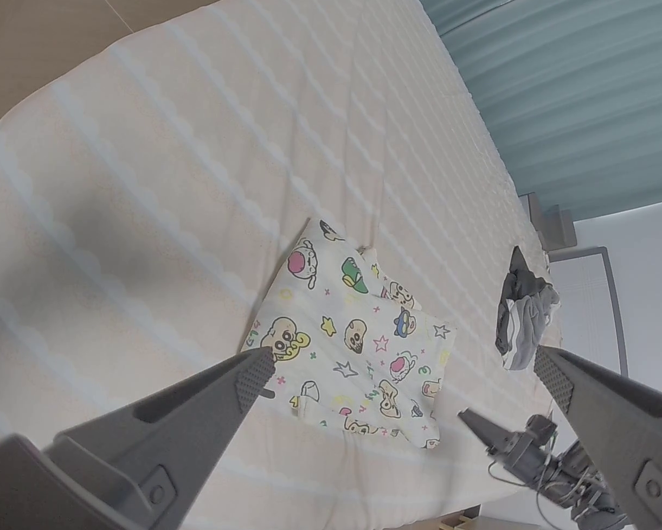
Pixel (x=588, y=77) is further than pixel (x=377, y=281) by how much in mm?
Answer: 379 millimeters
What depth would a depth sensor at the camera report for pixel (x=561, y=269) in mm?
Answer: 1515 millimeters
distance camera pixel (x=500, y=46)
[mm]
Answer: 904 millimeters
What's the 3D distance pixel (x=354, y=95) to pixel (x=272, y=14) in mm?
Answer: 200 millimeters
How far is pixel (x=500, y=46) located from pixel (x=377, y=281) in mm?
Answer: 1356 millimeters
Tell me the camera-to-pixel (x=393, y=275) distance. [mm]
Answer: 470 millimeters
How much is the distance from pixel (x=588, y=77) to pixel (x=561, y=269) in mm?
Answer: 1273 millimeters
